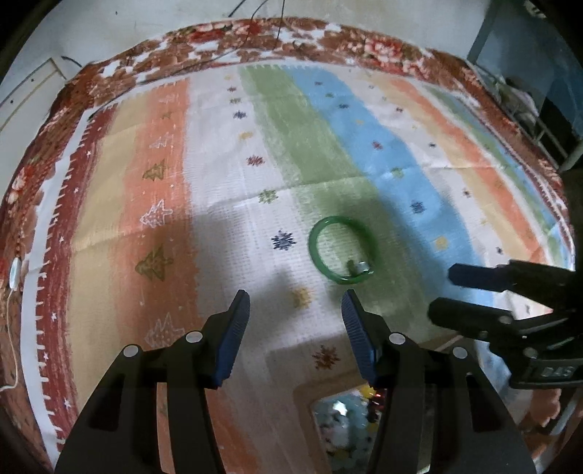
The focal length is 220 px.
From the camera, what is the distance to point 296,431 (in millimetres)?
137

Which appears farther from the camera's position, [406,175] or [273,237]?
[406,175]

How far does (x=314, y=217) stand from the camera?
0.241 meters

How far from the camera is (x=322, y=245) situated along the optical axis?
226 millimetres

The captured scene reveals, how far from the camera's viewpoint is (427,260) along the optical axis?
23.3cm

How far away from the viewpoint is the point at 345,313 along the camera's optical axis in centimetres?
11.4

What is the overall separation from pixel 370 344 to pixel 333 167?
9.79 inches

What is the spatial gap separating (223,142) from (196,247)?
0.535ft

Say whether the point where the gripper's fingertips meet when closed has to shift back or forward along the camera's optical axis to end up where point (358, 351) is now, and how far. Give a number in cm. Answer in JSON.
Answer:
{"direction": "back", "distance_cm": 4.7}

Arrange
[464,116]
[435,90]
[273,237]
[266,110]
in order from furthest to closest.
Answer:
1. [435,90]
2. [464,116]
3. [266,110]
4. [273,237]

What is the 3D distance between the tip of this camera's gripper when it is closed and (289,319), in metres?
0.066

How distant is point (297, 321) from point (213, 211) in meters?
0.142

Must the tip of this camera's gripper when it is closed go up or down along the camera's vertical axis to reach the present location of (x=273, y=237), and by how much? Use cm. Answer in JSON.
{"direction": "up", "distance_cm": 3.8}

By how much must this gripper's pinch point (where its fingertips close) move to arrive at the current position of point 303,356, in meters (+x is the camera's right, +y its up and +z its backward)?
(0.008, -0.063, -0.043)

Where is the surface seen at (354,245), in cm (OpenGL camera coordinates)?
(6.3, -0.4, -23.2)

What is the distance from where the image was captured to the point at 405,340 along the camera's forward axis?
0.074 m

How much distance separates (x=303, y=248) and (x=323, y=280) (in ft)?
0.122

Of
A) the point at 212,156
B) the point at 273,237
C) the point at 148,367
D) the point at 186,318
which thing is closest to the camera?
the point at 148,367

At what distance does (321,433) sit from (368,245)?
0.194 m

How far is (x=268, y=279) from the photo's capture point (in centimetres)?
20.2

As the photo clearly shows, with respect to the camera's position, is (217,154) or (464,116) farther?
(464,116)

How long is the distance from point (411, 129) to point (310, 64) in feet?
1.077

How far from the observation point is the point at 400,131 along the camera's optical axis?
351mm

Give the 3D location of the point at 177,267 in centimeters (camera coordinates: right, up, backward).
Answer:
(-11.3, -2.6, -19.4)

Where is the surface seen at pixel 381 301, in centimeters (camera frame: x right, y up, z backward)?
(8.6, -6.1, -20.7)

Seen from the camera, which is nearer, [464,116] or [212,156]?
[212,156]

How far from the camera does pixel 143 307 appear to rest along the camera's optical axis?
0.169 metres
